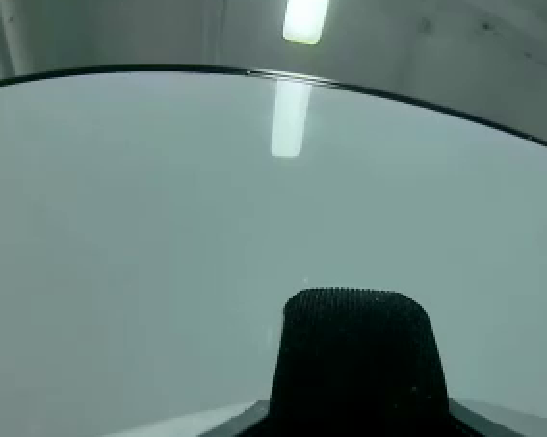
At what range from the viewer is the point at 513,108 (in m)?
1.934

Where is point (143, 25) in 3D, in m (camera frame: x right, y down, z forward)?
(-0.900, -1.261, 1.804)

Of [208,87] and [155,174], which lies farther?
[208,87]

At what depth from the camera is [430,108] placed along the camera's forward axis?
1.156 feet

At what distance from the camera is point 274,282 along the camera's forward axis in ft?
0.504

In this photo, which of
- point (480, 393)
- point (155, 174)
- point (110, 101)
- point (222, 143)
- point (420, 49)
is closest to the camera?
point (480, 393)

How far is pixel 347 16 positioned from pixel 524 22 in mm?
1352

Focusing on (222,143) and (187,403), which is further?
(222,143)

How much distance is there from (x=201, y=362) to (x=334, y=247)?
3.85 inches

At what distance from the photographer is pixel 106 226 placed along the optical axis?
0.174m

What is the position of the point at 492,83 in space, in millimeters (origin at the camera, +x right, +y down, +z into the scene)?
(1714, -1211, 1904)

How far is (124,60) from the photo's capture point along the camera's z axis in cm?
195.9

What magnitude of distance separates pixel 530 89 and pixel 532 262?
2.665 metres

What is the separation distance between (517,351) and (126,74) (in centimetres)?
45.4

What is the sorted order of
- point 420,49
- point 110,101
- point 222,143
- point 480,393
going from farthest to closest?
point 420,49, point 110,101, point 222,143, point 480,393

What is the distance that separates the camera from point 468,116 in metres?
0.367

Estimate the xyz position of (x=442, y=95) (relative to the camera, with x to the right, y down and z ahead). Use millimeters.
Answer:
(1310, -1069, 2067)

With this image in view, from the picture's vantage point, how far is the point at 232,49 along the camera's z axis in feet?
6.359

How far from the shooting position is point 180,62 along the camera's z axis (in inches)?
78.82

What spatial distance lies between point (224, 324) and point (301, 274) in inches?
1.93

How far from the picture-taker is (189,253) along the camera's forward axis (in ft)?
0.539

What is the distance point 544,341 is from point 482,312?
2.19 inches
